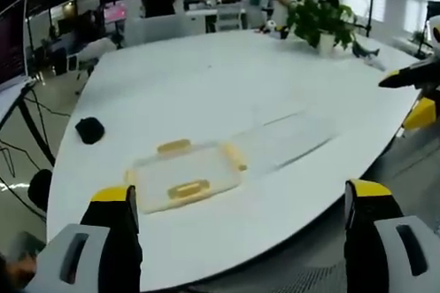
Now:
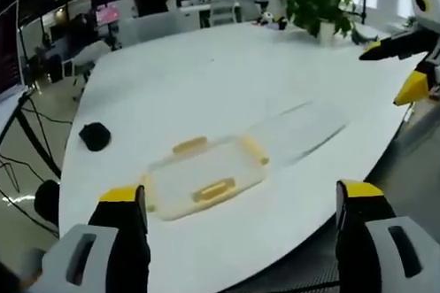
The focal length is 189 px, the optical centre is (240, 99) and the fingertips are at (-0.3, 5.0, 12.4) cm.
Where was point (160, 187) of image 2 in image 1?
[142, 183]
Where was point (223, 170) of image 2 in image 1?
[200, 173]
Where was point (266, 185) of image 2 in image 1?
[241, 190]
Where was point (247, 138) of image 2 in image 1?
[229, 145]
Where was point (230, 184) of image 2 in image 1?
[204, 185]
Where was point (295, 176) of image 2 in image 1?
[272, 184]
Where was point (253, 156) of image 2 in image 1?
[232, 162]
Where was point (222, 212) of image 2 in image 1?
[196, 211]
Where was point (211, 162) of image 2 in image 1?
[192, 164]
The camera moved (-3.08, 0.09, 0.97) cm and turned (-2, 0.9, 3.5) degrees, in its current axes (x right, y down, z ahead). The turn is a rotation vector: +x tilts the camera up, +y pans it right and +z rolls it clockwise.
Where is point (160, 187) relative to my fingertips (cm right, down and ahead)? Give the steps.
Same point in image 1: (142, 183)
Lens distortion: too large to triangulate
Depth by eye ≈ 24.7 cm
Right of the camera ≈ -12.3 cm
Down from the camera ≈ 13.6 cm
Offset = (right, down, depth) - fingertips = (-12.3, 13.6, 24.7) - (-0.3, 5.0, 12.4) = (-12.0, 8.6, 12.3) cm
Between the fingers? no
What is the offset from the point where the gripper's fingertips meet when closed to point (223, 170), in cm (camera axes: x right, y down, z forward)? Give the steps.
Same point in image 1: (200, 173)
Lens distortion: too large to triangulate
Depth by eye ≈ 28.0 cm
Right of the camera ≈ -2.6 cm
Down from the camera ≈ 11.2 cm
Offset = (right, down, depth) - fingertips = (-2.6, 11.2, 28.0) - (-0.3, 5.0, 12.4) = (-2.3, 6.2, 15.6) cm
Between the fingers? no
